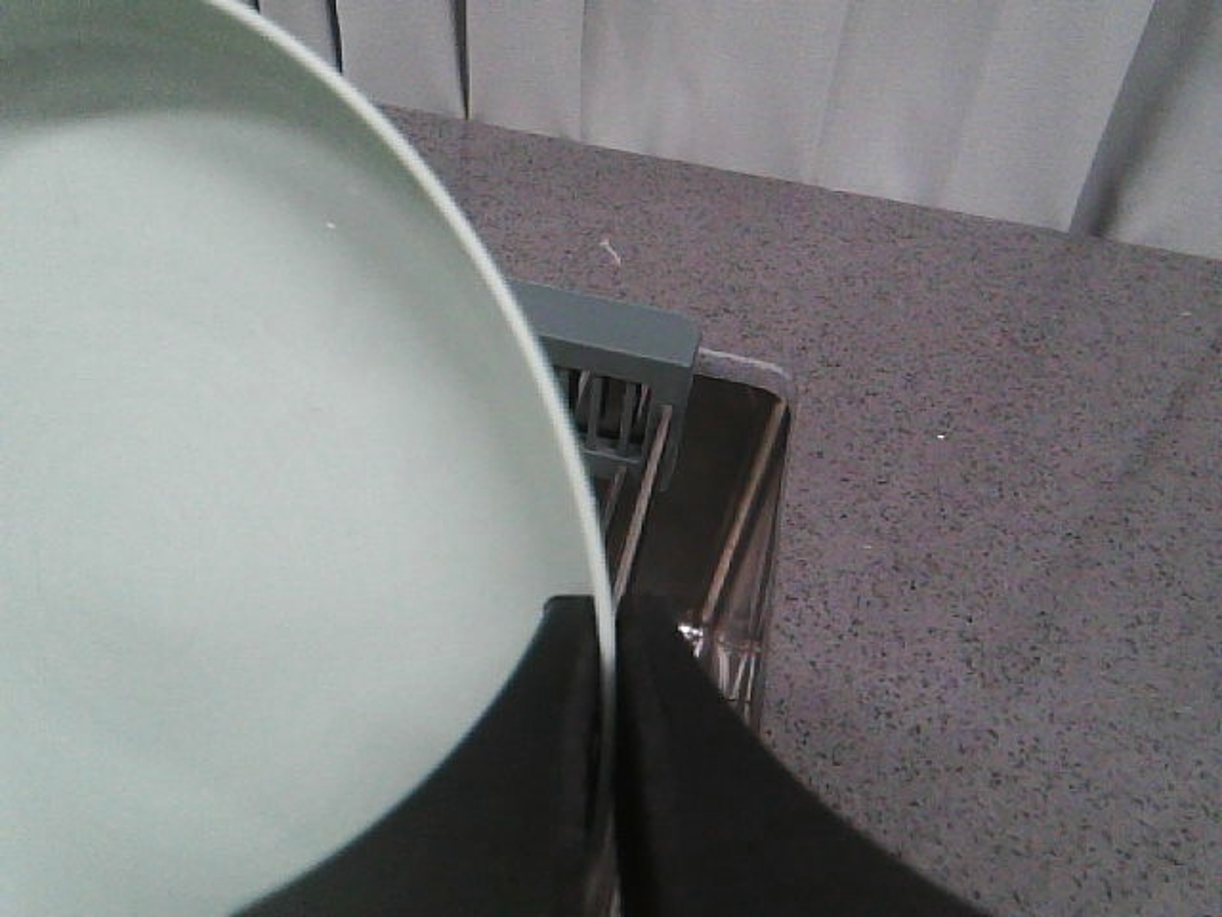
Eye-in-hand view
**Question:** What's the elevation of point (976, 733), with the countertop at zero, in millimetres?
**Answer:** about 0 mm

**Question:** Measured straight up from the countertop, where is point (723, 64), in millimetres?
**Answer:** about 62 mm

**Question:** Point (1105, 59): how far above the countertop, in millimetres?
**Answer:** about 99 mm

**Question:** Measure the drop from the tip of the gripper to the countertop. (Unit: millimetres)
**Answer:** about 167 mm

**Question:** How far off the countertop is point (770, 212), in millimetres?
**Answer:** about 0 mm

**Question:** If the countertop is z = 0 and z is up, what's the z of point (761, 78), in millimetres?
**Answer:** about 58 mm

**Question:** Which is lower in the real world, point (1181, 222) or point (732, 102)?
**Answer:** point (1181, 222)

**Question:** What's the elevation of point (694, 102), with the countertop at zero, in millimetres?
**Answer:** about 36 mm

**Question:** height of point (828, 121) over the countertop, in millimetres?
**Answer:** about 39 mm

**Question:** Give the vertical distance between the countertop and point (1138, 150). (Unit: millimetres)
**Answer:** about 51 mm

